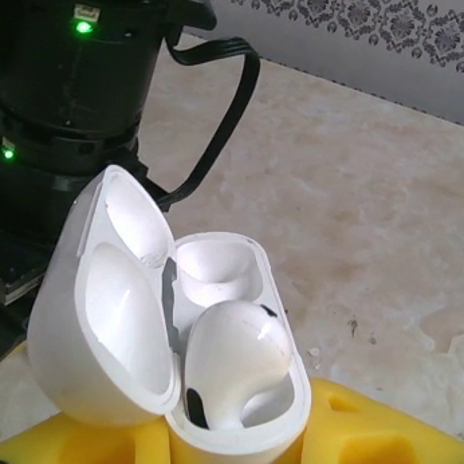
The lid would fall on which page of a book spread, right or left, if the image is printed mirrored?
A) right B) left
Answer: A
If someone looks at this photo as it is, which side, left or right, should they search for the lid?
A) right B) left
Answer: B
